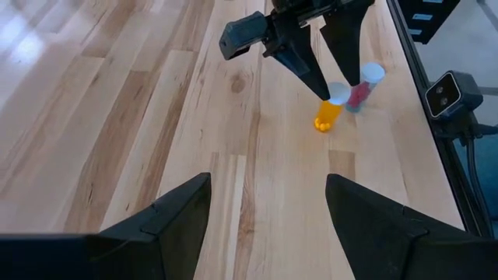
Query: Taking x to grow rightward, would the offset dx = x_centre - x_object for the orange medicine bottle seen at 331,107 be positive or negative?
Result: negative
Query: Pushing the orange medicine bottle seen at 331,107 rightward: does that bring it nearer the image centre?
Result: no
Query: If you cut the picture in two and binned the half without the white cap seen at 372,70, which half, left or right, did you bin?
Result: left
